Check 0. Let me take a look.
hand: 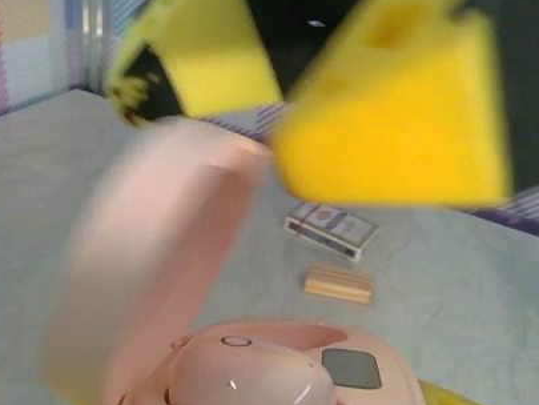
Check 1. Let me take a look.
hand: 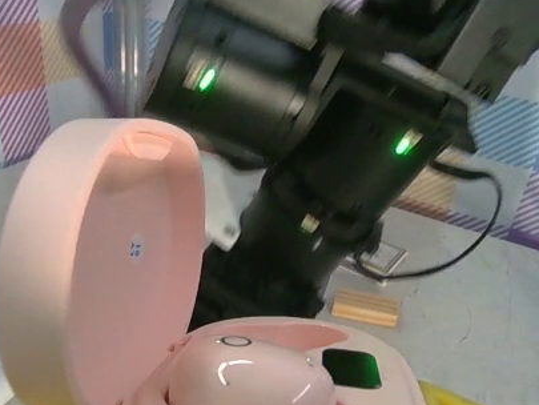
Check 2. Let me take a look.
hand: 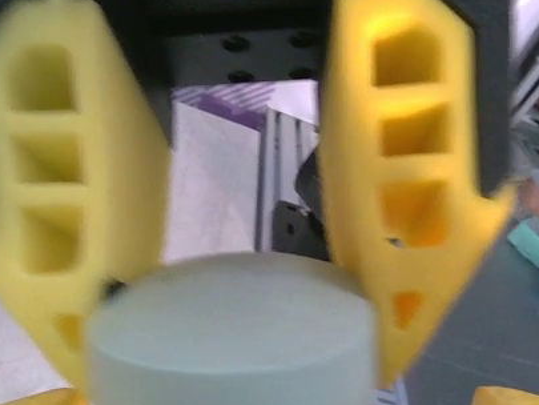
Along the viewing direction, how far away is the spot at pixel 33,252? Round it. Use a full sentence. The estimated depth of the spot at pixel 33,252 from the camera is 3in.
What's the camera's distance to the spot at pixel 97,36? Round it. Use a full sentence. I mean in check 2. The estimated depth of the spot at pixel 97,36 from the camera is 3in.
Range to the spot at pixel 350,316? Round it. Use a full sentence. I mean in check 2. The spot at pixel 350,316 appears at a camera distance of 3in.
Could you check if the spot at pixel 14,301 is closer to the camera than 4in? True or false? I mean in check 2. true
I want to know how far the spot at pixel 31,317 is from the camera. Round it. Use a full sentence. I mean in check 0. Looking through the camera, the spot at pixel 31,317 is about 16in away.
